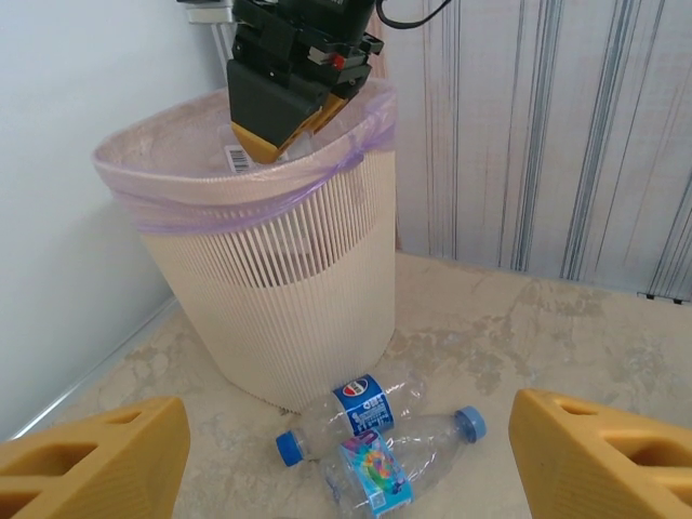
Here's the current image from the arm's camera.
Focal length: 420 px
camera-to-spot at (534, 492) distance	84 millimetres
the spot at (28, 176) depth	531 millimetres
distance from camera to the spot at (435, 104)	604 millimetres
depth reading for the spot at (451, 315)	566 millimetres
